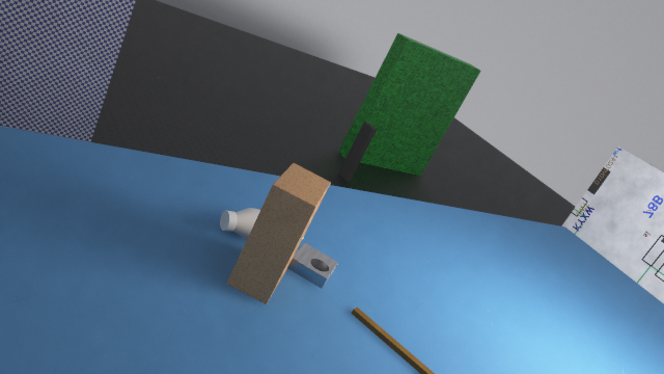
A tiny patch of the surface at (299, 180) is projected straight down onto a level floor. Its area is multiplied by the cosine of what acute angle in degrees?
0
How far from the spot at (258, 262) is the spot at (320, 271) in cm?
14
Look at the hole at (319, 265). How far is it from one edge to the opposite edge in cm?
3
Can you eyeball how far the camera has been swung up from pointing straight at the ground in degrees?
69
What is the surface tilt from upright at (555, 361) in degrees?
90
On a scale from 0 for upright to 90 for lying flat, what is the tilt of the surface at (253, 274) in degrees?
0
